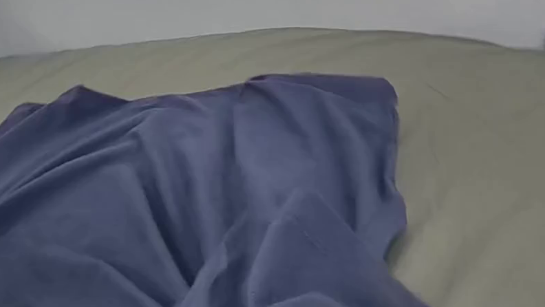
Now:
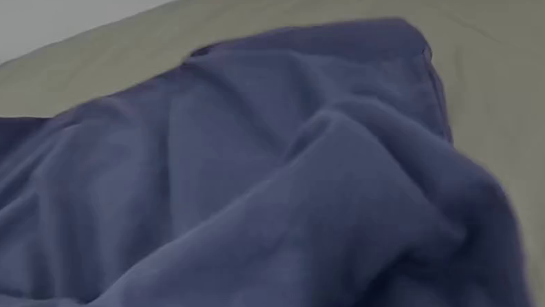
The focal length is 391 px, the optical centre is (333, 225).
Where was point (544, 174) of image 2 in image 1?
[449, 174]
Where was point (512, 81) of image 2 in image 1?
[449, 126]
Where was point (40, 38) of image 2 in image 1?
[96, 36]
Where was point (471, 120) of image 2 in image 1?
[415, 143]
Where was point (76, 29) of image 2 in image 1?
[131, 36]
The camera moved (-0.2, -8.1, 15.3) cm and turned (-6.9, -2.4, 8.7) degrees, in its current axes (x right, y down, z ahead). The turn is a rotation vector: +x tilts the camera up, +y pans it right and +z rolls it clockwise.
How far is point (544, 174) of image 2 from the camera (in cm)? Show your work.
Match in image 1: (449, 174)
Lens distortion: too large to triangulate
Depth by eye ≈ 19.5 cm
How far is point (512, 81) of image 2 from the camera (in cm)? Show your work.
Match in image 1: (449, 126)
Lens distortion: too large to triangulate
Depth by eye ≈ 26.0 cm
